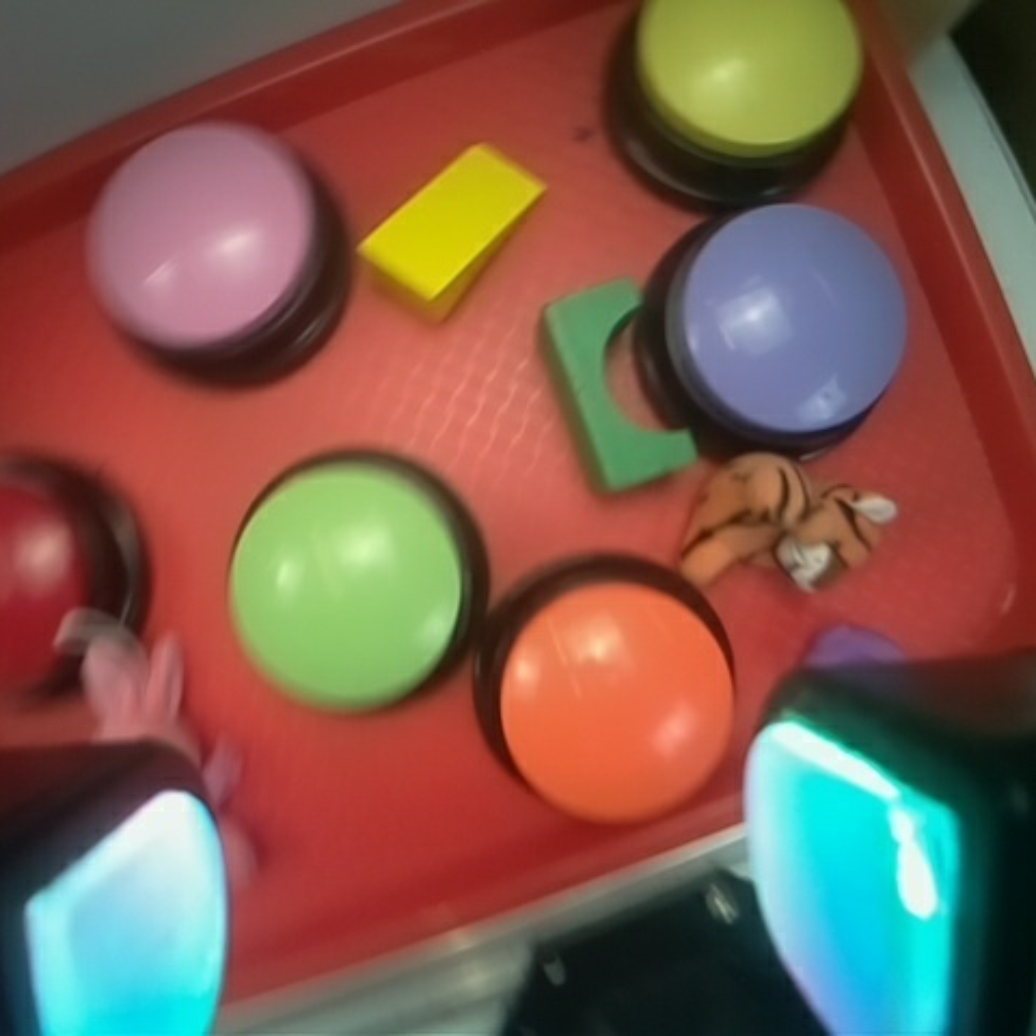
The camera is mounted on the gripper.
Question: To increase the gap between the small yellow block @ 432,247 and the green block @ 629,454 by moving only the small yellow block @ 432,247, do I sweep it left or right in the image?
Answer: left

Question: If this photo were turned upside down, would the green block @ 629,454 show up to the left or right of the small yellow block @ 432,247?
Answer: left

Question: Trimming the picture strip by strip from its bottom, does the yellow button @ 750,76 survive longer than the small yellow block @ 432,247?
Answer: yes

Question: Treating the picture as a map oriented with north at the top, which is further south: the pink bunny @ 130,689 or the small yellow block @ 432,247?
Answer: the pink bunny

